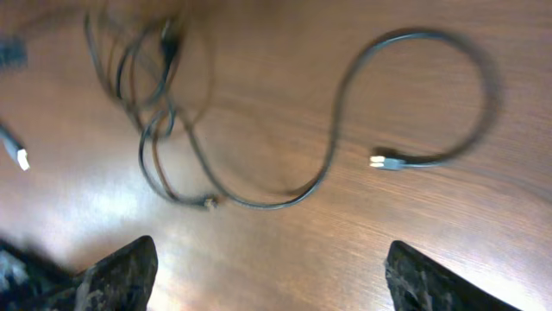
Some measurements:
<question>Is the point at (x=59, y=49) in front of the point at (x=321, y=152), as seen from the camera? (Y/N)</question>
<answer>N</answer>
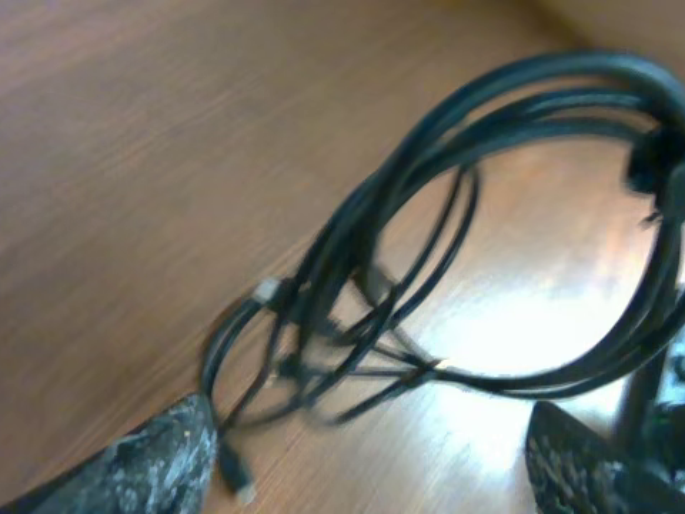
<question>Is the point at (x=504, y=463) in front of the point at (x=140, y=27), as seen from the camera? (Y/N)</question>
<answer>Y</answer>
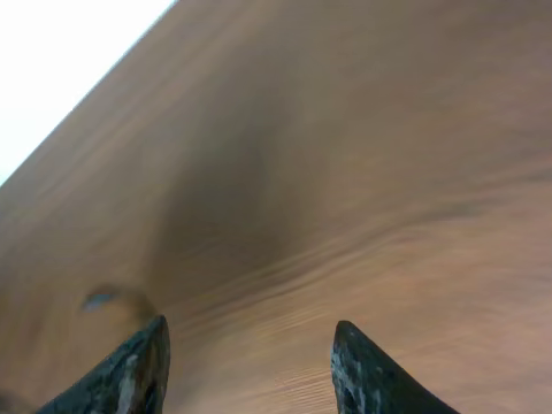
<question>Is the point at (x=220, y=108) in front of the point at (x=398, y=322), as seen from the camera? (Y/N)</question>
<answer>N</answer>
